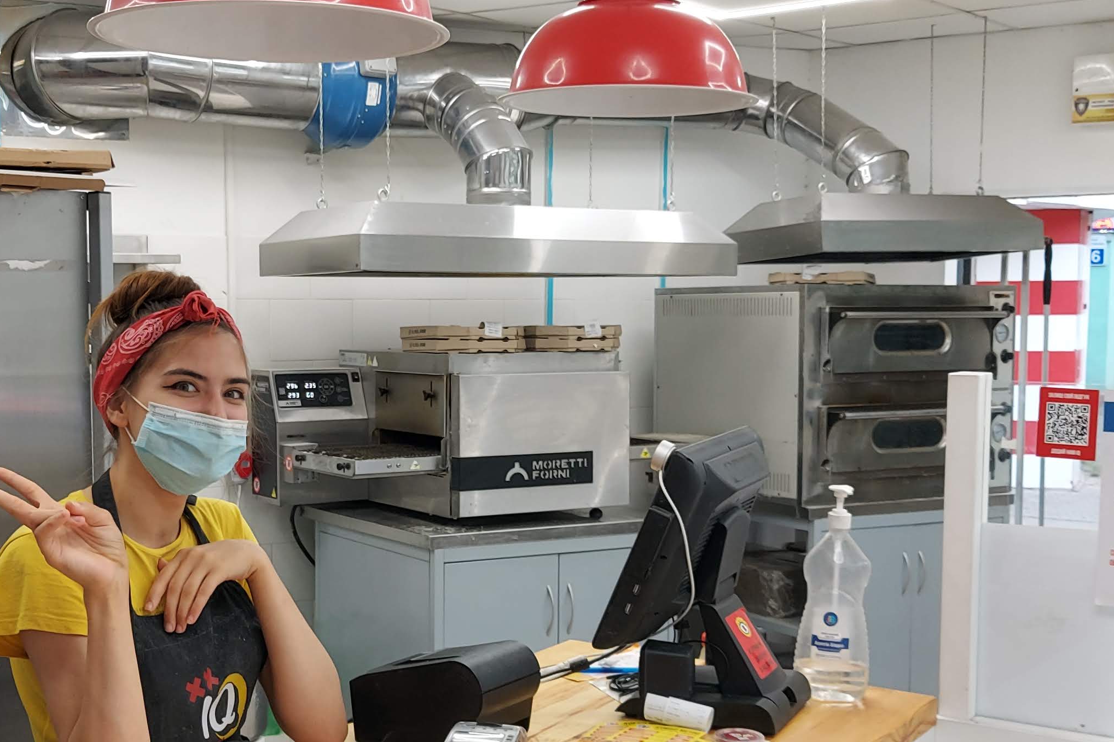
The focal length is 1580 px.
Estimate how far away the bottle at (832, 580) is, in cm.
227.5
